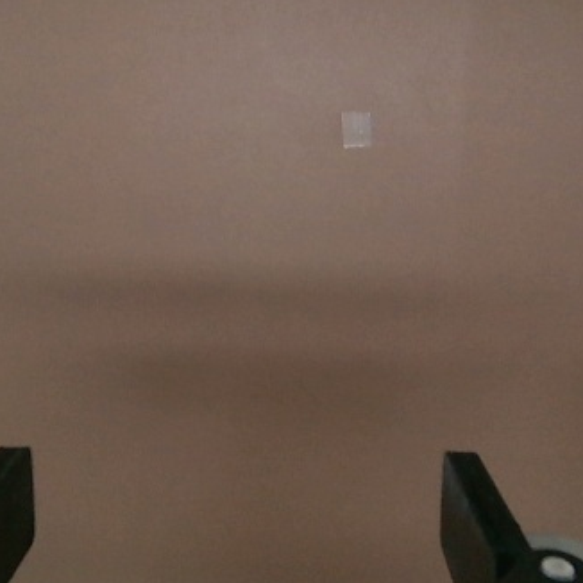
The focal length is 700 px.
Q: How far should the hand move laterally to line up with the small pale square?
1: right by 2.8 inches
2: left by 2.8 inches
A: 1
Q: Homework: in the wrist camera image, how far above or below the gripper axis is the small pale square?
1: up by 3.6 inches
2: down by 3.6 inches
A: 1
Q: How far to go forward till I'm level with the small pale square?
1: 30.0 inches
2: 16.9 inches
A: 2
